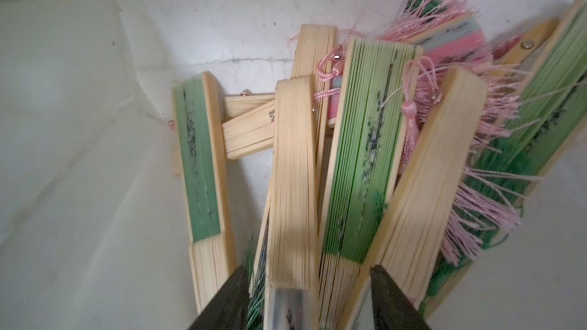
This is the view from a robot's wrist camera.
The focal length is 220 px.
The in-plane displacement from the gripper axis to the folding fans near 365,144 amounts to 3 cm right and 4 cm up.
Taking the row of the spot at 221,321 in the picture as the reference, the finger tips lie above it.
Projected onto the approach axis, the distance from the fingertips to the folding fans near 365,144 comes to 4 cm.
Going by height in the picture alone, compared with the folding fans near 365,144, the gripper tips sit lower.
